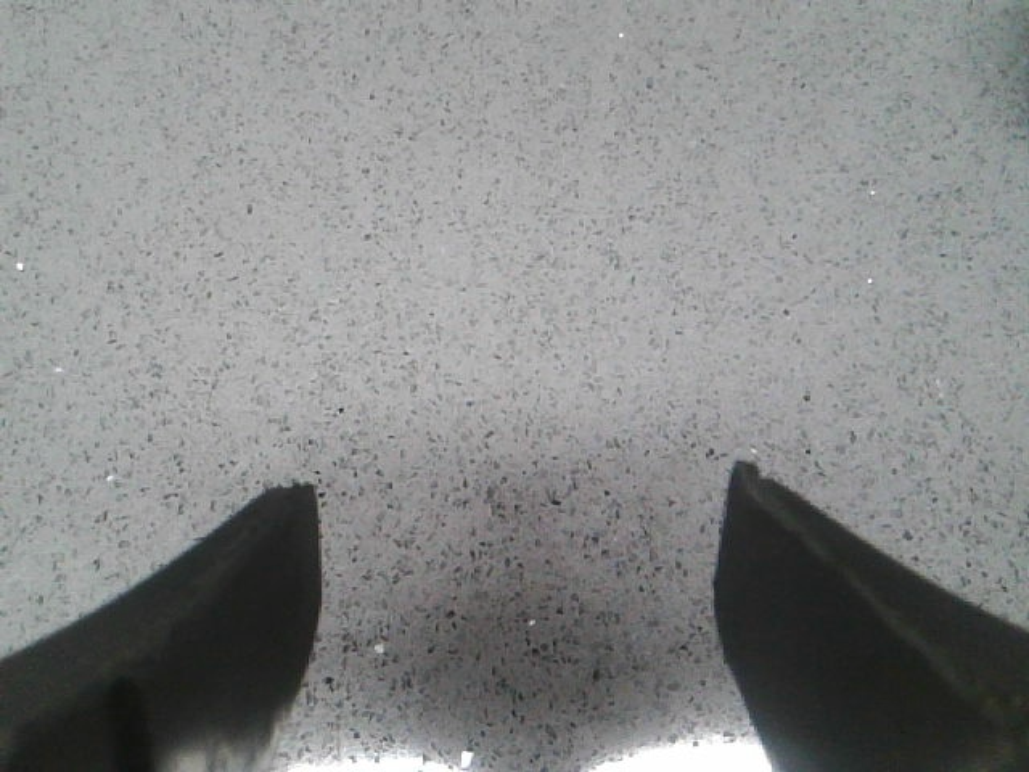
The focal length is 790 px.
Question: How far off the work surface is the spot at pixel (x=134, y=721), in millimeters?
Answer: about 196 mm

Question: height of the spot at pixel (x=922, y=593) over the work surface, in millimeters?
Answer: about 187 mm

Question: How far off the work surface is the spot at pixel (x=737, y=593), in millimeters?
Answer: about 158 mm

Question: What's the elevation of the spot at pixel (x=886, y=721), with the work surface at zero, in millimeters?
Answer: about 188 mm

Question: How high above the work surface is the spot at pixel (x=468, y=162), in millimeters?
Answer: about 0 mm

